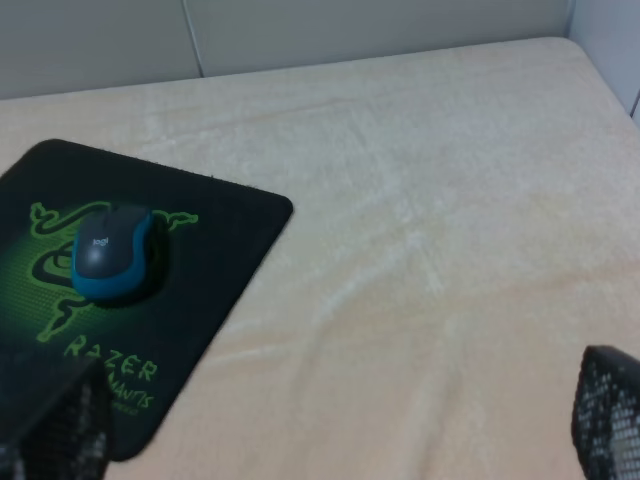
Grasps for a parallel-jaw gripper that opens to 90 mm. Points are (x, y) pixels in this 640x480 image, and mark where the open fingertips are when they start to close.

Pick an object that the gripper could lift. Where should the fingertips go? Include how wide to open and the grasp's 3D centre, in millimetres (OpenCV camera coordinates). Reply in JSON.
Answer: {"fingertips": [[66, 280], [169, 236]], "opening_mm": 85, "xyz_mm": [-159, 12, 484]}

